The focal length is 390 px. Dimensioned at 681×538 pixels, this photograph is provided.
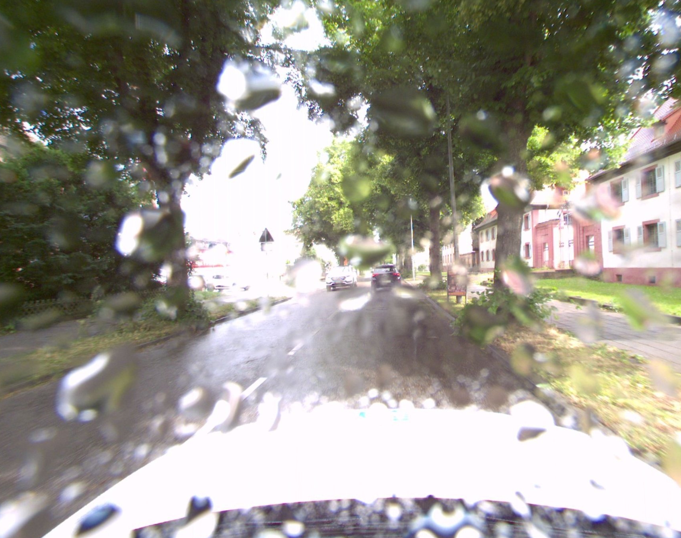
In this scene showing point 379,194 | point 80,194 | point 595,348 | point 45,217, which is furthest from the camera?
point 379,194

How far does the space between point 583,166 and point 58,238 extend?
1664cm

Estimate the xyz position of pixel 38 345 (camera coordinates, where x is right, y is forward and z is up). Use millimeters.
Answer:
(-6179, 8869, -1576)

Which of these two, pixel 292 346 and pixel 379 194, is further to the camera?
pixel 379 194

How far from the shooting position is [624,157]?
30.7 feet

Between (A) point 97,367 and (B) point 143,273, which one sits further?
(B) point 143,273

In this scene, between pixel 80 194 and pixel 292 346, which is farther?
pixel 80 194

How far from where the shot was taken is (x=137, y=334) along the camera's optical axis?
369 inches

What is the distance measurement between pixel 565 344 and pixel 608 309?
506cm

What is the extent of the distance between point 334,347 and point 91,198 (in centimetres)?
1486

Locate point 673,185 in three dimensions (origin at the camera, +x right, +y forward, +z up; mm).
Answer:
(17267, 17978, 4239)

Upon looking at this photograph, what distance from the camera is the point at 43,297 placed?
14.3m

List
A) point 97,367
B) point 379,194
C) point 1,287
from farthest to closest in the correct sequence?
point 379,194
point 1,287
point 97,367

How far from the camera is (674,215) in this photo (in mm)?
17989

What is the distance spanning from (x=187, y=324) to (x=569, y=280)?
71.4ft

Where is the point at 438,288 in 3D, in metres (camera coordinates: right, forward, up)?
(4.94, 18.58, -0.94)

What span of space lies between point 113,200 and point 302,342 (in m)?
13.6

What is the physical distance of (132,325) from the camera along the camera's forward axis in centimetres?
980

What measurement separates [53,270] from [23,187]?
307 cm

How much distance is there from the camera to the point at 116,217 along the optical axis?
669 inches

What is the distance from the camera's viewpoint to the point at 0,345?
915 cm

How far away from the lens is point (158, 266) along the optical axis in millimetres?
19626

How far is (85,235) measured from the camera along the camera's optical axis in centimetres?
1654
